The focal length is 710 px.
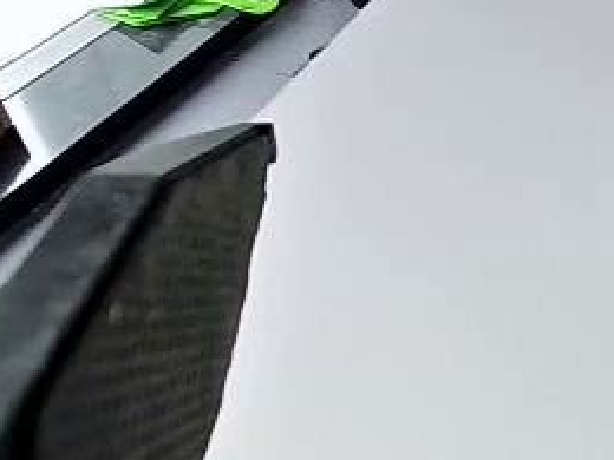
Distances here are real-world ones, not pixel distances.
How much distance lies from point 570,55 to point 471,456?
24.6 cm

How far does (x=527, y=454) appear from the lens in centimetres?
24.6

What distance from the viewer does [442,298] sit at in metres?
0.296

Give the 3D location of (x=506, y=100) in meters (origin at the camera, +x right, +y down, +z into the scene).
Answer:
(0.107, -0.070, 0.374)

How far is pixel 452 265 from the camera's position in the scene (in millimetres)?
306

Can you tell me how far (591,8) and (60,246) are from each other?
42.8cm

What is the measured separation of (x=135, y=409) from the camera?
7.1 cm

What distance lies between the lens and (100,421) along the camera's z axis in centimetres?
6.6

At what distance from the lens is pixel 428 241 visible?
0.318 m

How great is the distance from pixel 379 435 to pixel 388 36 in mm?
258

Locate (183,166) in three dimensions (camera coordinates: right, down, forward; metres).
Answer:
(-0.013, -0.007, 0.080)

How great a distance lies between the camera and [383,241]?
1.061 ft

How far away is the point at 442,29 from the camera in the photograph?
432 millimetres

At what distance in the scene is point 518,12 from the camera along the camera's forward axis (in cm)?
42.9

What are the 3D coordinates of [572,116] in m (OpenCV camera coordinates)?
(0.138, -0.058, 0.355)
